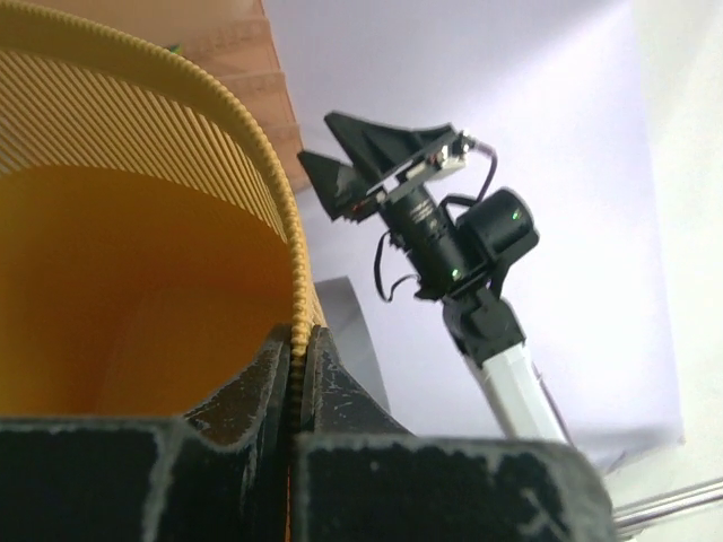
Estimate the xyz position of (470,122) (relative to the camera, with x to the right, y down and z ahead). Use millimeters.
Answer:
(180, -249, 833)

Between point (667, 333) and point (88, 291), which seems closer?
point (88, 291)

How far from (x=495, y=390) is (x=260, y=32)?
24.64 inches

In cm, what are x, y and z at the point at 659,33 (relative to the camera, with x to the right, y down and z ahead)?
(55.7, -44.7, 95.6)

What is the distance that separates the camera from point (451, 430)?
859 mm

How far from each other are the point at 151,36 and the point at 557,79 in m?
0.650

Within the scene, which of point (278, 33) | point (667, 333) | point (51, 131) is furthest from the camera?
point (667, 333)

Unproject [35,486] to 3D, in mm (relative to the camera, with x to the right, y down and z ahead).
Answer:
(-21, 14, 30)

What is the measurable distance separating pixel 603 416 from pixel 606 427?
0.024 meters

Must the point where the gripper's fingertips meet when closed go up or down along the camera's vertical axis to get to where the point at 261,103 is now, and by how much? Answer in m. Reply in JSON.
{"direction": "up", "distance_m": 0.279}

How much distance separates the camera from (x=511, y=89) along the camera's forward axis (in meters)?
0.835

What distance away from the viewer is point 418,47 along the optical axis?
0.809m

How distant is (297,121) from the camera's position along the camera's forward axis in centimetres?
79.1

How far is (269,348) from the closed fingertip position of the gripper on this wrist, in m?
0.034

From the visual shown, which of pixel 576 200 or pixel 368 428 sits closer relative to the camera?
pixel 368 428

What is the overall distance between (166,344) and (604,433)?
37.15 inches

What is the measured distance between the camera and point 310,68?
78.9 cm

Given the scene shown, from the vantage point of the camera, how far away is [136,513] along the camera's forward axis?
30mm

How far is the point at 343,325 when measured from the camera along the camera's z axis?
563 mm

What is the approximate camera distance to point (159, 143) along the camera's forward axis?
19.3 centimetres

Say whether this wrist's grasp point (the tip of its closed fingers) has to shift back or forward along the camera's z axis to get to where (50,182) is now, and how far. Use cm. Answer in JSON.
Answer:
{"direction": "forward", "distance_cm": 5.9}

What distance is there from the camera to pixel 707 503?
0.855 metres

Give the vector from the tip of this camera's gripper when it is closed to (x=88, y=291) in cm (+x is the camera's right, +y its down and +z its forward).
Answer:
(-11.7, -0.8, 8.2)

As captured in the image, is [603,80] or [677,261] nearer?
[603,80]

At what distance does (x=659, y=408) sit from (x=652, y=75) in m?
0.628

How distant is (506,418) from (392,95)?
53.7 cm

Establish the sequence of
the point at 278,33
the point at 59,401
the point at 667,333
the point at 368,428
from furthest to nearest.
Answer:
the point at 667,333 → the point at 278,33 → the point at 59,401 → the point at 368,428
